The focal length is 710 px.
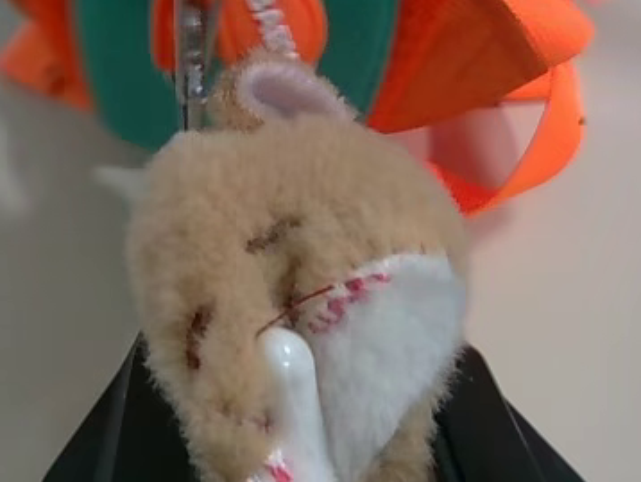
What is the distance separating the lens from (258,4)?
86mm

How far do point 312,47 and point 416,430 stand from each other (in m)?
0.048

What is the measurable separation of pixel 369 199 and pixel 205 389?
0.024 metres

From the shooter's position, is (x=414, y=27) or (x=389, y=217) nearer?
(x=389, y=217)

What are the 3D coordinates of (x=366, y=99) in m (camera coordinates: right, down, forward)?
(0.008, -0.026, 0.134)

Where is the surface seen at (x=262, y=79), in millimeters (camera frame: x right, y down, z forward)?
(-6, -17, 77)

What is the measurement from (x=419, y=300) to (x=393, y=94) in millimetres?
81

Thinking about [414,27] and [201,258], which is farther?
[414,27]

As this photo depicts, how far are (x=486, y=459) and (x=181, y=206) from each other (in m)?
0.036

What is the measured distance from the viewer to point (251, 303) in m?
0.065

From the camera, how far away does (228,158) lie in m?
0.069

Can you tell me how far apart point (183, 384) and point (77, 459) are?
1.2cm

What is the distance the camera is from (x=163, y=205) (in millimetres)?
68

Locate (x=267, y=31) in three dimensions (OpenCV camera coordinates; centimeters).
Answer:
(-0.7, -2.5, 8.5)

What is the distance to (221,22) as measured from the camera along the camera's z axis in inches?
3.41

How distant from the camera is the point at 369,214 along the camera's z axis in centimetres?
6.8

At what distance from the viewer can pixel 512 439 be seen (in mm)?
66

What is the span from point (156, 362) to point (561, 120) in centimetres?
13.8

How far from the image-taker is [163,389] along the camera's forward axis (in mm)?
67

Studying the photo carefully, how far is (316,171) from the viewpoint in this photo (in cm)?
7.0
